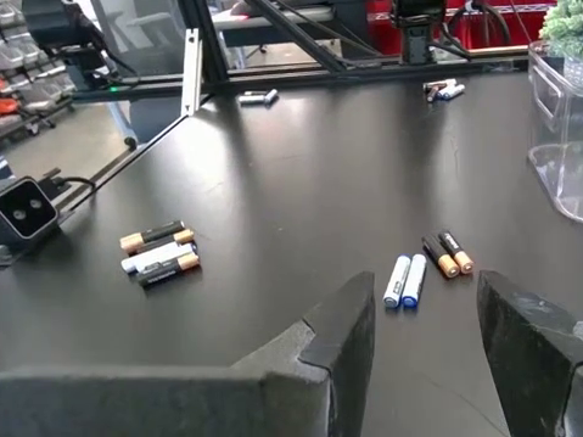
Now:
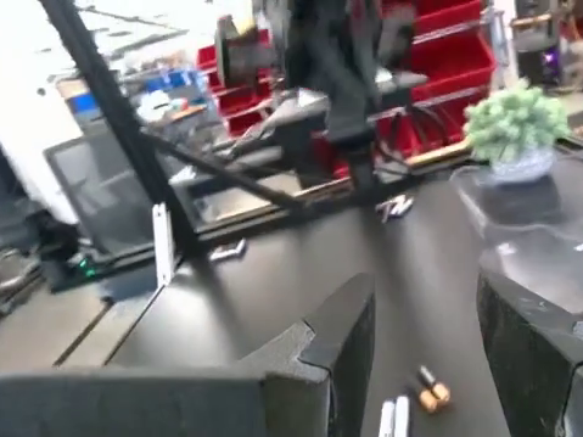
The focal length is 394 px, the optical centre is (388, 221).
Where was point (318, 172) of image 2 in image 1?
[366, 44]
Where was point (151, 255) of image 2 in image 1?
[178, 84]
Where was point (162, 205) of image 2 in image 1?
[196, 31]
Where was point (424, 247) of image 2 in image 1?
[468, 131]
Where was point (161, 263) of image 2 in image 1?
[186, 93]
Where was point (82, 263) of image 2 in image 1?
[107, 78]
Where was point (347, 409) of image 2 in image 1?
on the gripper
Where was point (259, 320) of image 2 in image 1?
[280, 163]
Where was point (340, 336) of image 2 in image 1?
on the gripper
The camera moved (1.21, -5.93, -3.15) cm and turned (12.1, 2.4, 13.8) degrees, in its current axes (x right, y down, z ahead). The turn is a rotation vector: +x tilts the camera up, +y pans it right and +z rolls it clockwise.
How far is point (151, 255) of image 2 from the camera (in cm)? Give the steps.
Same point in image 1: (178, 84)
Lens distortion: small
Without the rotation = (178, 84) rotated by (-12.1, -2.4, -13.8) degrees = (148, 223)
Shift in y = 223 − 255 = -32 px
Pixels from centre = 223 − 221 = 2 px
Depth = (focal length × move down − pixels from centre × move ahead) ÷ shift = (394 × (-5.93) − 2 × (-3.15)) ÷ (-32) = (-2336.42 − (-6.3)) ÷ (-32) = -2330.12 ÷ (-32) = 72.8 cm
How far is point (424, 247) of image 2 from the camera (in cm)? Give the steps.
Same point in image 1: (468, 131)
Lens distortion: small
Without the rotation = (468, 131) rotated by (-12.1, -2.4, -13.8) degrees = (436, 201)
Shift in y = 201 − 247 = -46 px
Pixels from centre = 201 − 221 = -20 px
Depth = (focal length × move down − pixels from centre × move ahead) ÷ shift = (394 × (-5.93) − (-20) × (-3.15)) ÷ (-46) = (-2336.42 − 63) ÷ (-46) = -2399.42 ÷ (-46) = 52.2 cm
